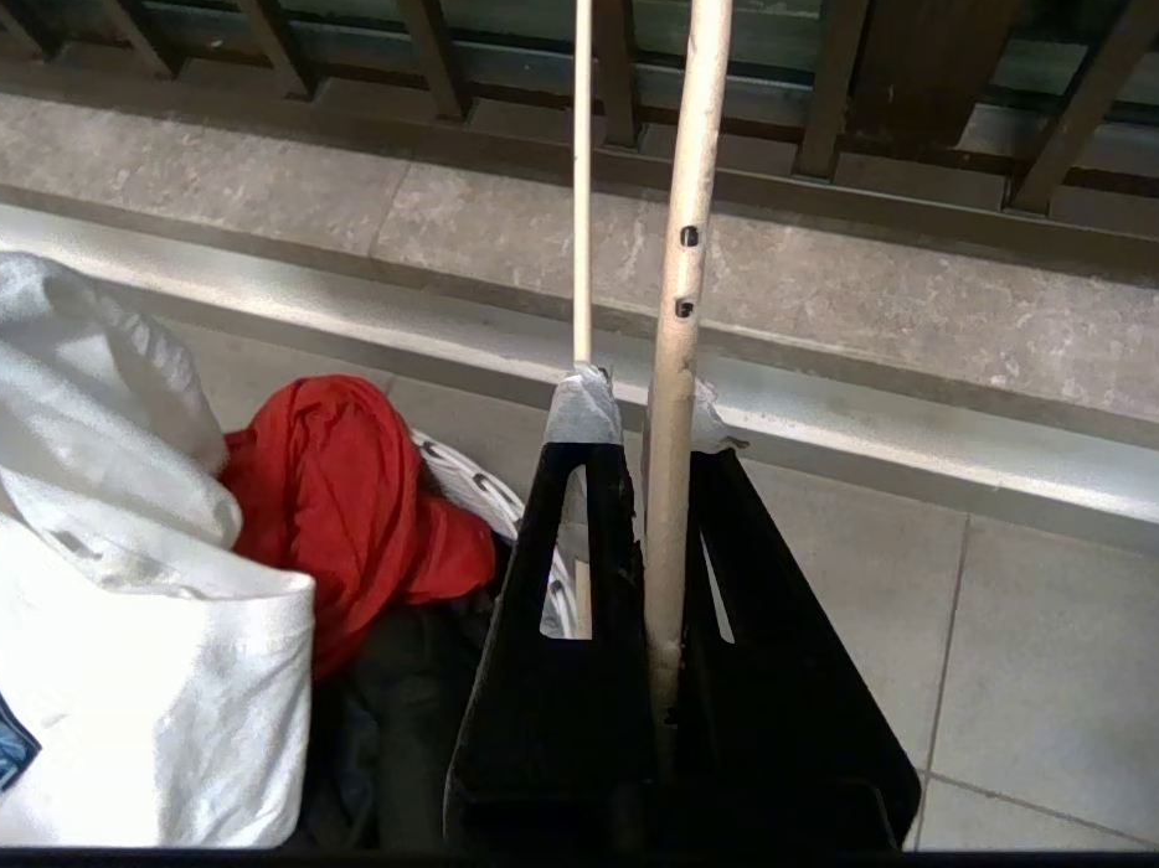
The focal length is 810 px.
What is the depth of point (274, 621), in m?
0.377
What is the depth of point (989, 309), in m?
0.521
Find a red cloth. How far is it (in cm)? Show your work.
Location: (345, 522)
Edges: (272, 397), (398, 598)
Apparent size = sqrt((398 - 272)**2 + (598 - 397)**2) = 237 px
Actual size ~ 13.4 cm
Distance from the camera = focal length * actual size / apparent size = 810 * 13.4 / 237 = 45.8 cm
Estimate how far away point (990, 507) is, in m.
0.716
